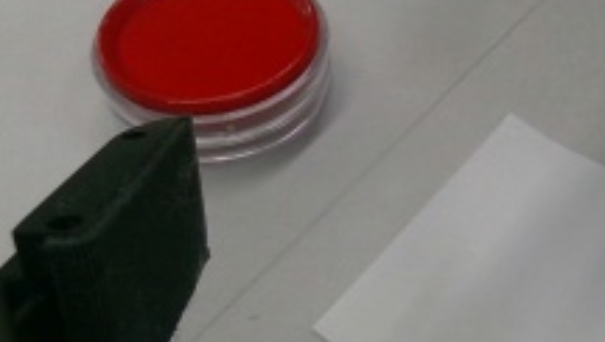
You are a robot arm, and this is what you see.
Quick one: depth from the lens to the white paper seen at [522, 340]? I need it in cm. 16.3 centimeters
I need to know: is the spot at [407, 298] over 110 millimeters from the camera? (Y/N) Y
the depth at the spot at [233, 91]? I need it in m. 0.198 meters
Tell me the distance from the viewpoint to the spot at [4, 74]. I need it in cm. 24.7 centimeters
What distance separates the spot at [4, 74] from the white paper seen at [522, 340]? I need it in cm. 21.1 centimeters
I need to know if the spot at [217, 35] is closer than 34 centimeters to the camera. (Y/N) Y
